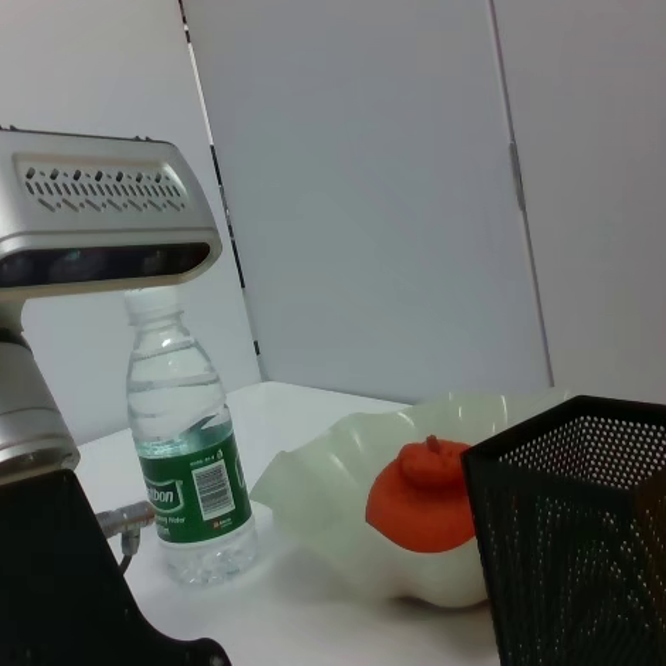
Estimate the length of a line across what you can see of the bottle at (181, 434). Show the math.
True size: about 5.8 cm
Opposite edges: (137, 446), (232, 422)
Size in pixels = sqrt((232 - 137)^2 + (446 - 422)^2) = 98 px
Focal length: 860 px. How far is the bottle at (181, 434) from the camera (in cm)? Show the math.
Depth = focal length * true size / size in pixels = 860 * 5.8 / 98 = 50.9 cm
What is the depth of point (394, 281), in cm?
75.5
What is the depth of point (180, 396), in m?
0.50
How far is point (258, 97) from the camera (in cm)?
85.2
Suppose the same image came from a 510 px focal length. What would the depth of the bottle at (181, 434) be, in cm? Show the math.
Depth = focal length * true size / size in pixels = 510 * 5.8 / 98 = 30.2 cm
